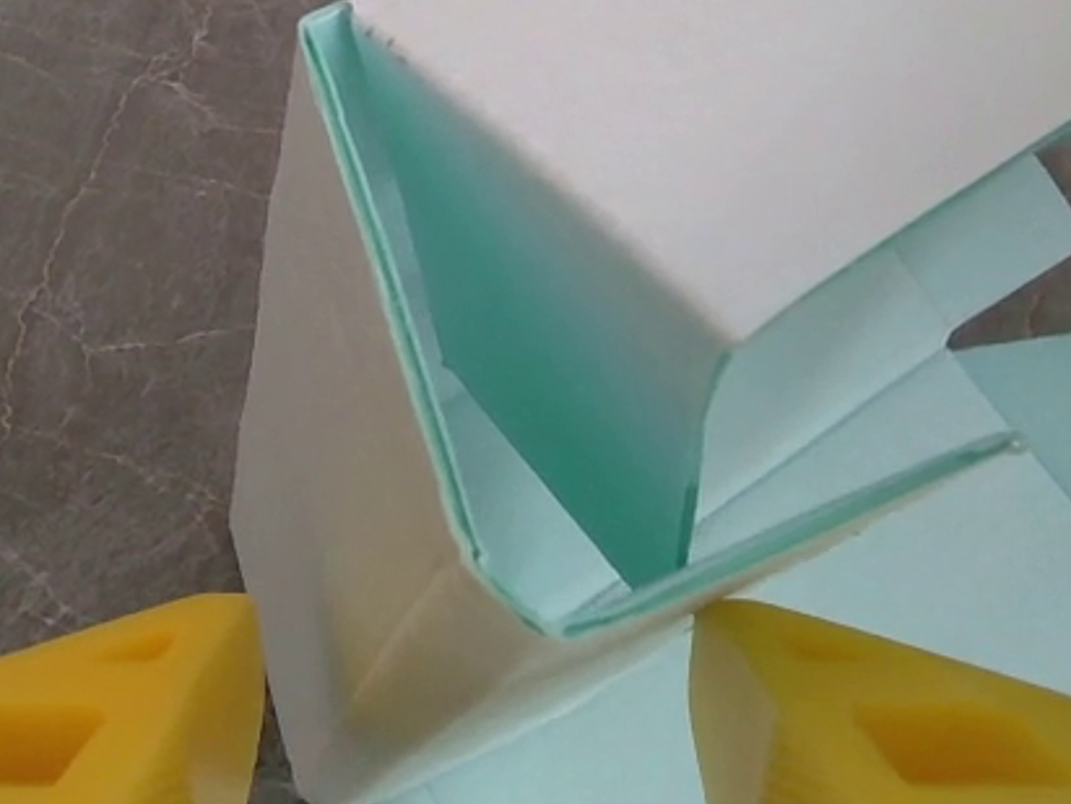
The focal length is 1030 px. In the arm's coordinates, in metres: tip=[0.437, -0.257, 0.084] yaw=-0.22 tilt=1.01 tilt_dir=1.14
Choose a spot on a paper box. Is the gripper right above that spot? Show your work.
Paper box: pixel (651, 196)
Where the gripper would land: (475, 641)
Gap right in the image ≈ -0.004 m
Gap up in the image ≈ 0.017 m
Image right, in the arm's axes = (cos(yaw), sin(yaw)) = (cos(-0.22), sin(-0.22)) = (0.976, -0.218)
Image up, in the arm's axes = (-sin(yaw), cos(yaw)) = (0.218, 0.976)
Move = gap right · image right + gap up · image up = -0.004 · (0.976, -0.218) + 0.017 · (0.218, 0.976) = (0.000, 0.017) m
Goal = tip + move = (0.437, -0.257) + (0.000, 0.017) = (0.437, -0.240) m
Length of the move = √(0.000² + 0.017²) = 0.017 m
Lined up (within 0.02 m)? 0.017 < 0.02, so yes
